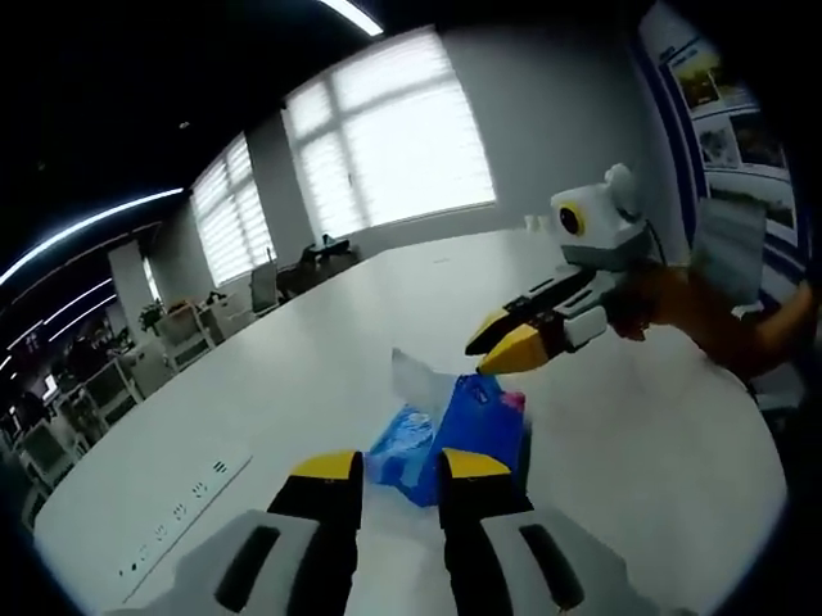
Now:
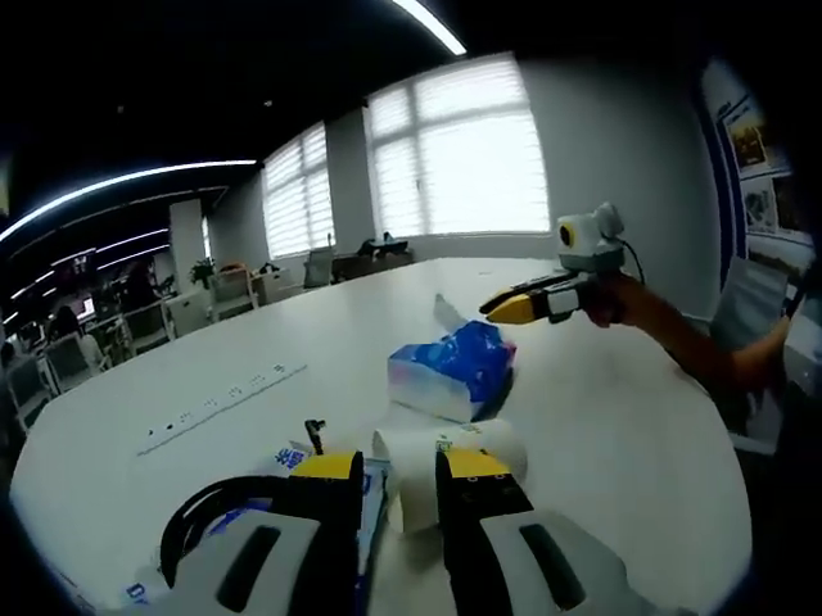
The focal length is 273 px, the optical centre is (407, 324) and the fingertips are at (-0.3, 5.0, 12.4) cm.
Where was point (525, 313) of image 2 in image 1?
[535, 354]
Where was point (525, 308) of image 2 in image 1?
[534, 347]
